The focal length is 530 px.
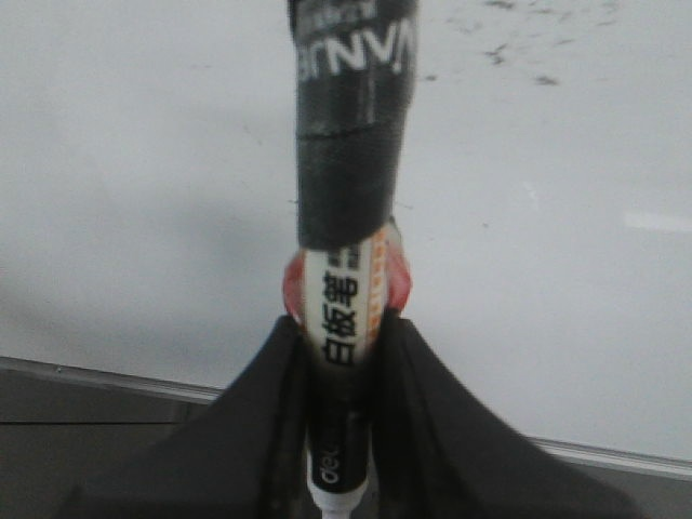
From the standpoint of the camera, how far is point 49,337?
1.206 feet

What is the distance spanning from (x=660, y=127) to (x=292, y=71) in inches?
5.08

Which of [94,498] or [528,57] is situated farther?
[528,57]

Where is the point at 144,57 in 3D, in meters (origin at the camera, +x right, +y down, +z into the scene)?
(-0.078, -0.068, 0.206)

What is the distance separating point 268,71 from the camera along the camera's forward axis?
19.7 centimetres

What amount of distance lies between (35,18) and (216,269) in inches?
5.29

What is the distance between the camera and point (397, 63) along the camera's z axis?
0.073 m

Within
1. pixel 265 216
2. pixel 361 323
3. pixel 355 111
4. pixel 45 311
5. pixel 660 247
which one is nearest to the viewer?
pixel 355 111

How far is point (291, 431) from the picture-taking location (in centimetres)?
8.4

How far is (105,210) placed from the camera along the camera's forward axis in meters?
0.269

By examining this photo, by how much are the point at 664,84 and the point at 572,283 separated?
9.0cm

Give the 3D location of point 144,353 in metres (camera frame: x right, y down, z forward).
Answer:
(-0.133, 0.077, 0.350)

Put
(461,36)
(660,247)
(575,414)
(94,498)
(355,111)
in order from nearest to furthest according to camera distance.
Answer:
(94,498), (355,111), (461,36), (660,247), (575,414)

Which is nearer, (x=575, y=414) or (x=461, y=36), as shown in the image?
(x=461, y=36)

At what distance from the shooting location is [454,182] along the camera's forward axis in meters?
0.210

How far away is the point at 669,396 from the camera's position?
0.851 feet

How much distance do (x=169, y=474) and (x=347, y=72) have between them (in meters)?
0.055

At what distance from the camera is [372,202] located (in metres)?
0.085

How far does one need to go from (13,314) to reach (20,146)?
0.508 ft

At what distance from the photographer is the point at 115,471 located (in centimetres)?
6.0

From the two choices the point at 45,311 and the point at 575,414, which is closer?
the point at 575,414

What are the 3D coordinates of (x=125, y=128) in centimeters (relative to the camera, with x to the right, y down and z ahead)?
(-9.5, -4.6, 22.9)

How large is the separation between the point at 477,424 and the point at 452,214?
15.0 centimetres
